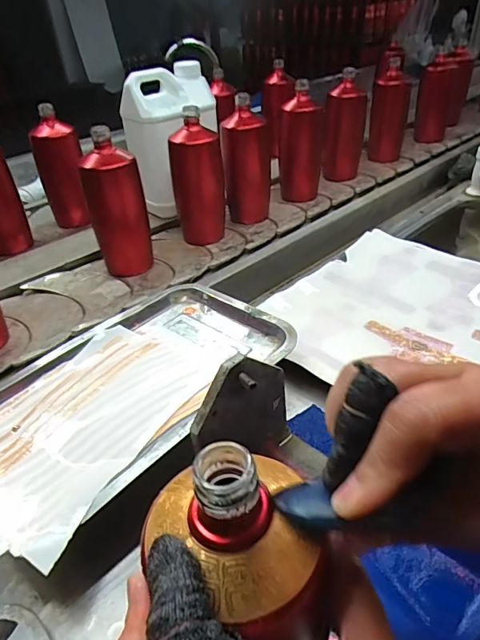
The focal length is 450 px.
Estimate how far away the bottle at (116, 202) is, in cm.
66.1
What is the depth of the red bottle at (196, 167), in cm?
73.3
